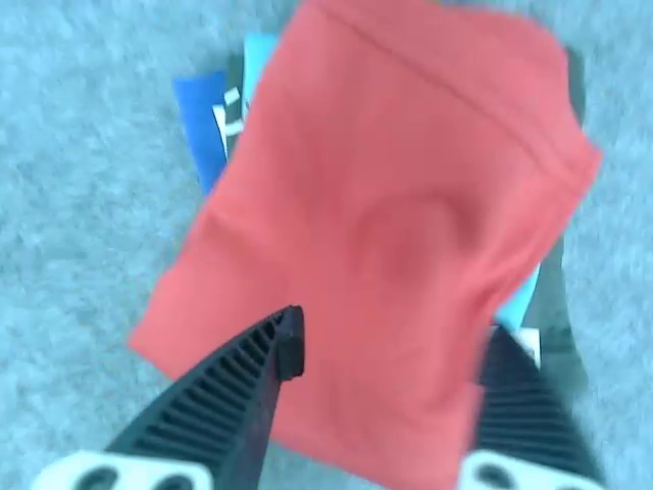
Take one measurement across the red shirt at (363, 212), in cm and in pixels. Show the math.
Physical span ≈ 12.8 cm
Endpoints: (233, 152), (521, 285)
Apparent span = √((521 − 233)² + (285 − 152)²) = 317 px
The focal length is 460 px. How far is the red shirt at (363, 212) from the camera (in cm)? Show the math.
Distance from the camera = focal length × physical span / apparent span = 460 × 12.8 / 317 = 18.6 cm
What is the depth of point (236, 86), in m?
0.211
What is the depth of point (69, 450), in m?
0.247
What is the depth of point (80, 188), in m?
0.242
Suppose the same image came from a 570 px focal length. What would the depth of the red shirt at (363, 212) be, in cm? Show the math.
Distance from the camera = focal length × physical span / apparent span = 570 × 12.8 / 317 = 23.0 cm
